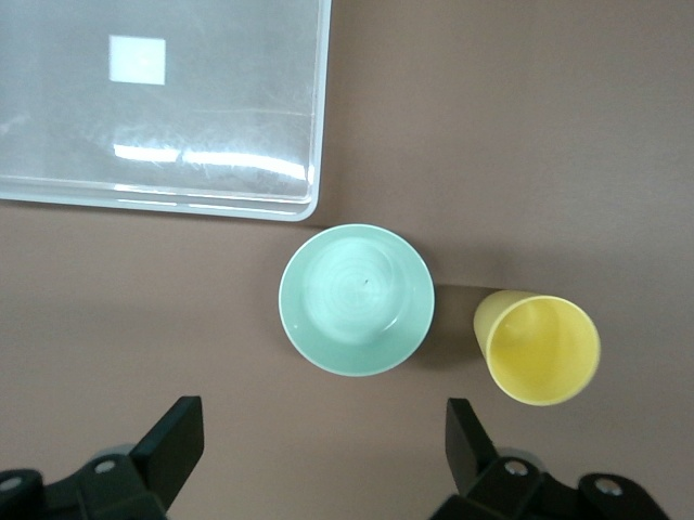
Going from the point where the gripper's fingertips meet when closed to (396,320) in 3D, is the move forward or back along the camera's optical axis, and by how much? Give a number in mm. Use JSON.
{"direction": "forward", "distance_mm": 200}

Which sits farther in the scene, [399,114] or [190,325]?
[190,325]

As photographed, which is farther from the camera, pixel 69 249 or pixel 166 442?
pixel 69 249

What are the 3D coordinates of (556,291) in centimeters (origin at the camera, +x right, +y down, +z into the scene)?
(17.9, 2.4, 36.3)

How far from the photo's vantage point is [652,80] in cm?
34.0

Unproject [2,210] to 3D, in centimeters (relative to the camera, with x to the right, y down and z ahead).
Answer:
(-29.9, -4.6, 35.8)

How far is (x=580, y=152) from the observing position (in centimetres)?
34.8

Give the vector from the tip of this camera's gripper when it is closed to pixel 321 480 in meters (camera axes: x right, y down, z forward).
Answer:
(-0.016, 0.138, 0.223)

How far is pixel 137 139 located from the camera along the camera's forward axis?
351mm

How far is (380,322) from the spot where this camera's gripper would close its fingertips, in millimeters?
206

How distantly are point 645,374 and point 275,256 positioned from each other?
344 millimetres

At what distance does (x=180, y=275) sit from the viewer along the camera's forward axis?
1.195 feet

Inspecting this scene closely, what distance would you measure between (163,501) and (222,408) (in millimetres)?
273

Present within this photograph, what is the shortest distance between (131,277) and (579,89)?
1.344 feet

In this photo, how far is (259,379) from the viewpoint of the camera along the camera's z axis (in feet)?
1.233

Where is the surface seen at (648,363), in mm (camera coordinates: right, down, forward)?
(266, 88, 371)

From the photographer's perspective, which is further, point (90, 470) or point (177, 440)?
point (177, 440)

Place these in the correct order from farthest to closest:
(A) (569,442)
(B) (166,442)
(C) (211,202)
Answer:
(A) (569,442) → (C) (211,202) → (B) (166,442)

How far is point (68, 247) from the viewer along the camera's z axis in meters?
0.362

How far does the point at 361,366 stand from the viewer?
336mm

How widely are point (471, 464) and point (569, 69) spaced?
34.1 centimetres

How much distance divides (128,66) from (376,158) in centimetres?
21.8

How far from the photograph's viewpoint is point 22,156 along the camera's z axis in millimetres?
353

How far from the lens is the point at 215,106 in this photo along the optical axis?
347 mm

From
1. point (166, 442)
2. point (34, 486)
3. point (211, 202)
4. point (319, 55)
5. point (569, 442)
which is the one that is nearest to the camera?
point (34, 486)

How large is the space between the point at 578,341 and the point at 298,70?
0.989 feet

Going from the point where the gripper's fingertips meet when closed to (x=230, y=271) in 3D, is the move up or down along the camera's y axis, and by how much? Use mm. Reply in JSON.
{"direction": "up", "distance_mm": 56}
